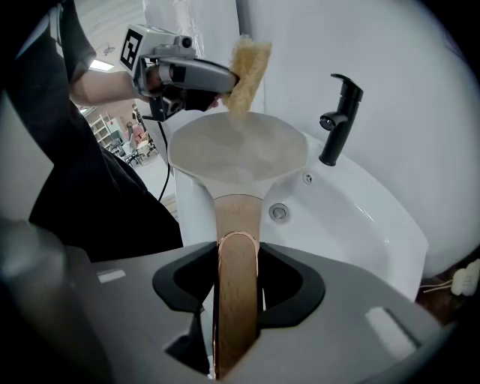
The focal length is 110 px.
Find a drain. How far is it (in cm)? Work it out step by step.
Position in the image: (279, 212)
Endpoints: (268, 213), (289, 213)
Size in pixels = 289 − 268 = 21 px
True size ≈ 5.4 cm
Distance = focal length × true size ÷ size in pixels = 110 × 5.4 ÷ 21 = 28.3 cm
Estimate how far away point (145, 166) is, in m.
2.120
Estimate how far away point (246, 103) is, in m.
0.108
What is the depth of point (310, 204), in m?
0.254
